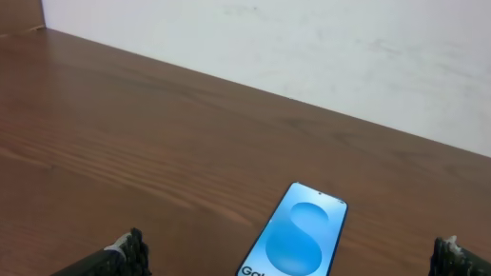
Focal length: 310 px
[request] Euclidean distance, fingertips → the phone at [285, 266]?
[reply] The phone at [285, 266] is 19.7 cm away.
